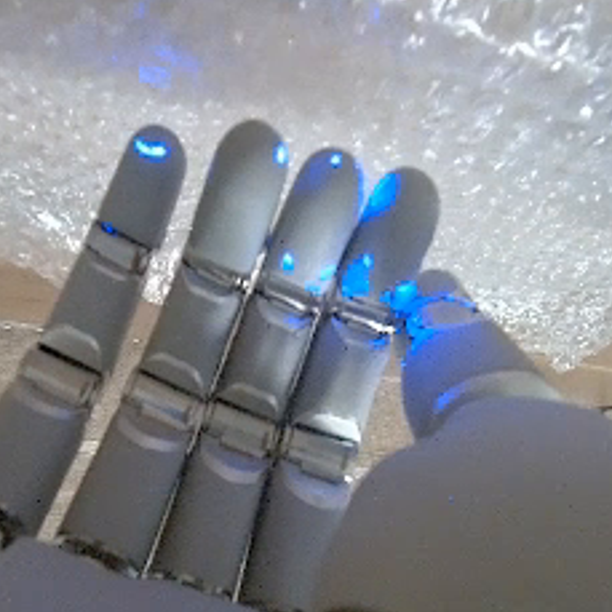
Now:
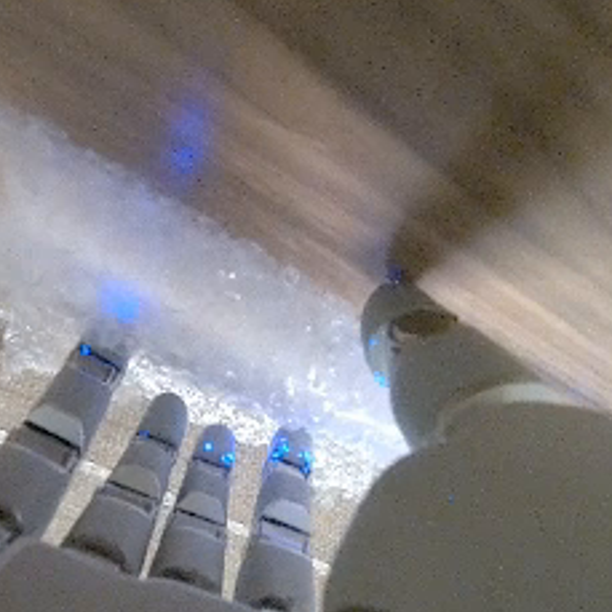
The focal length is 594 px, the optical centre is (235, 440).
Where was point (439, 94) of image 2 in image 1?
out of view
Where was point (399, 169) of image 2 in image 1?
out of view
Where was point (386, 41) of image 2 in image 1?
out of view
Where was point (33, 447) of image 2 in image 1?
moved
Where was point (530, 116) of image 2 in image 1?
out of view
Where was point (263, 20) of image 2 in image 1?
out of view
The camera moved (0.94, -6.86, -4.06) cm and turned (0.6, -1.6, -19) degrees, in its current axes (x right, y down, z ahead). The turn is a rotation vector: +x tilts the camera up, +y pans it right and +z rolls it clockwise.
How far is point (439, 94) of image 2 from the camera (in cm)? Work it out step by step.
In image 1: out of view, so can't triangulate
Estimated depth ≈ 7.8 cm
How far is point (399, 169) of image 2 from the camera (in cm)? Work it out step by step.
In image 1: out of view, so can't triangulate
Estimated depth ≈ 9.6 cm
